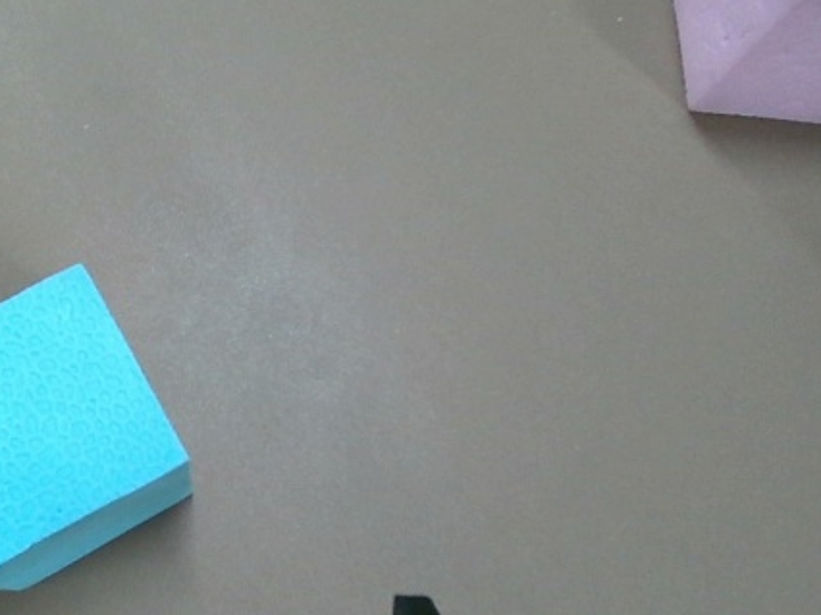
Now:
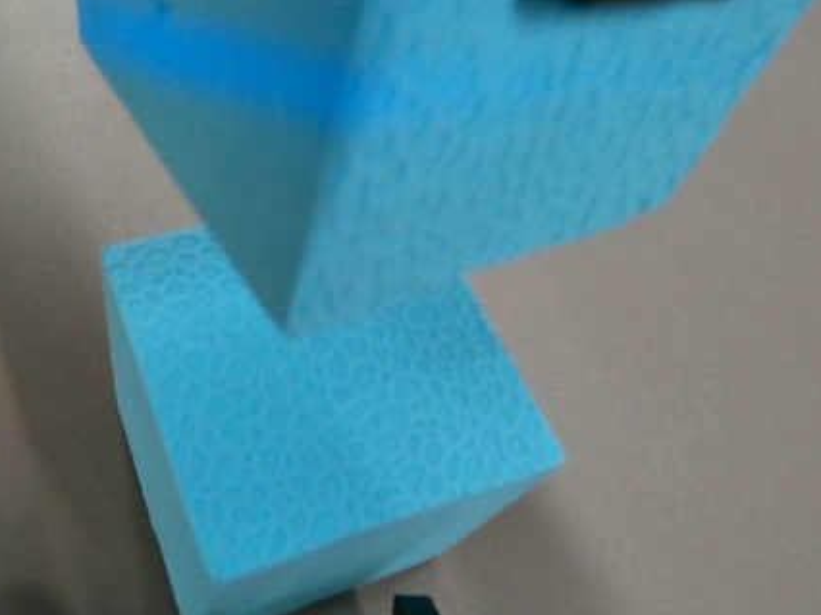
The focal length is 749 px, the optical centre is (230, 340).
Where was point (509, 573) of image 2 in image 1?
[246, 495]
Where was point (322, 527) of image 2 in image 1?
[25, 535]
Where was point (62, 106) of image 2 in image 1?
out of view
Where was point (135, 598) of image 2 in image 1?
out of view
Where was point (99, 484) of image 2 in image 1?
out of view
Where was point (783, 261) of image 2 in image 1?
[478, 194]
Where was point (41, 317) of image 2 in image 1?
out of view
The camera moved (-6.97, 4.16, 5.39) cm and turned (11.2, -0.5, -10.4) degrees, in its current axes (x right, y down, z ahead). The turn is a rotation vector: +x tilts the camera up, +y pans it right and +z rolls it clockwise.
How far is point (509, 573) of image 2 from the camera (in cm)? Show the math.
Match in image 1: (246, 495)
Lens distortion: small
With the camera's turn undone = (246, 495) rotated by (-11.2, 0.5, 10.4) degrees = (210, 656)
Parallax in x = 210 - 509 = -299 px
Pixels from centre = 210 - 230 = -20 px
Depth = (focal length * move right - pixels from centre * move ahead) / parallax = (749 * (-6.97) - (-20) * 5.39) / (-299) = (-5220.53 - (-107.8)) / (-299) = -5112.73 / (-299) = 17.1 cm
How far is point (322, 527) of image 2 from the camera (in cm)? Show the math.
Match in image 1: (25, 535)
Lens distortion: small
With the camera's turn undone = (25, 535) rotated by (-11.2, 0.5, 10.4) degrees = (-30, 656)
Parallax in x = -30 - 322 = -352 px
Pixels from centre = -30 - 230 = -260 px
Depth = (focal length * move right - pixels from centre * move ahead) / parallax = (749 * (-6.97) - (-260) * 5.39) / (-352) = (-5220.53 - (-1401.4)) / (-352) = -3819.13 / (-352) = 10.8 cm
